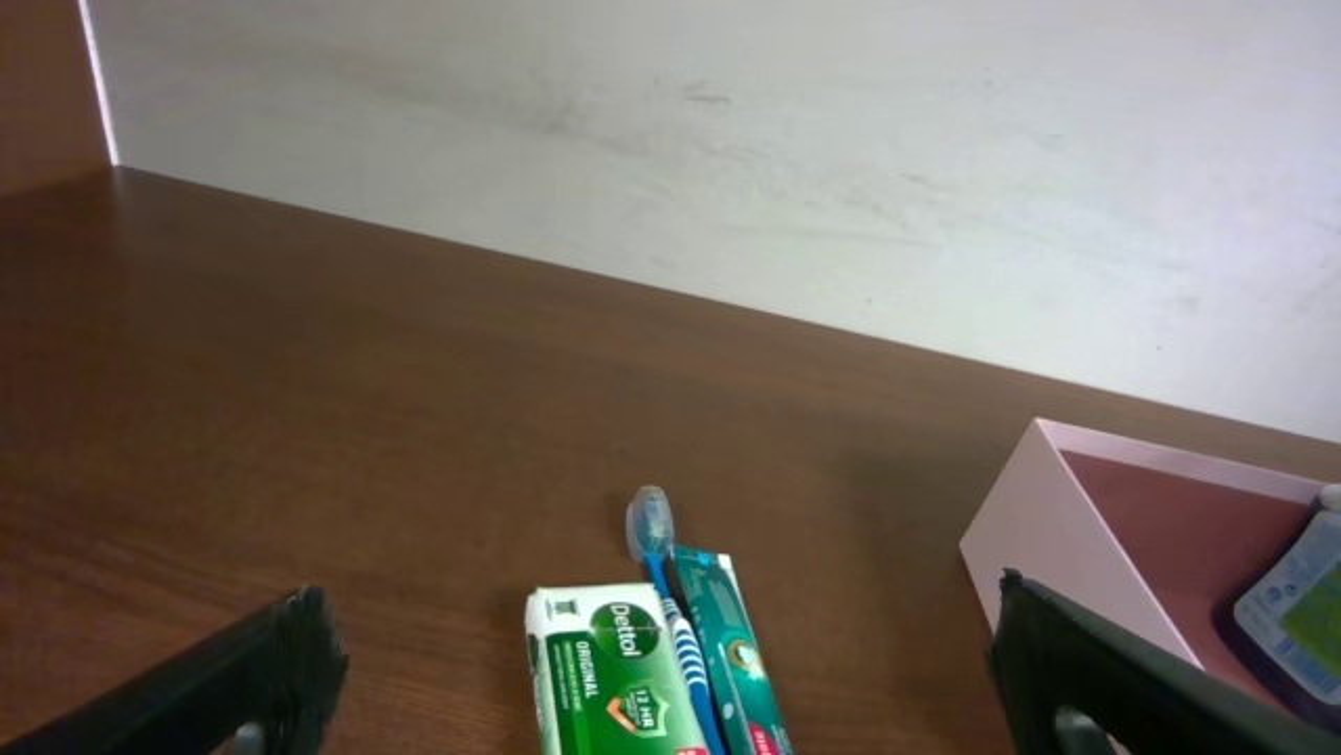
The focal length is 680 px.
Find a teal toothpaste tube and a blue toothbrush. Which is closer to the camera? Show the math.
Teal toothpaste tube: pixel (742, 691), depth ≈ 26.3 cm
Blue toothbrush: pixel (650, 525), depth ≈ 33.0 cm
Compare the depths: 26.3 < 33.0
Closer: teal toothpaste tube
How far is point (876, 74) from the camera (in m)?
0.523
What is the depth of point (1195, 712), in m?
0.060
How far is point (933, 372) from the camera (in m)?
0.593
